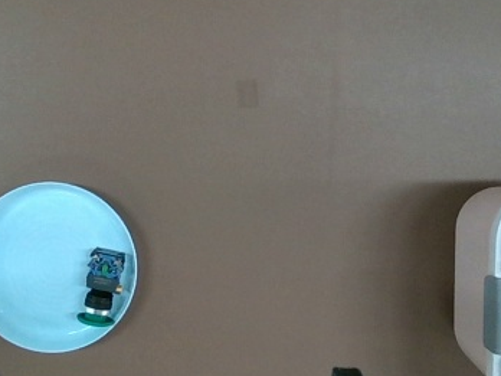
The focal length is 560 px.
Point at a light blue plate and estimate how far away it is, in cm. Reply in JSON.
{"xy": [32, 242], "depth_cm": 60.6}
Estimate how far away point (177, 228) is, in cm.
60.9
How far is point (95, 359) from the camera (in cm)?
61.4
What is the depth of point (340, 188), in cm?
60.7
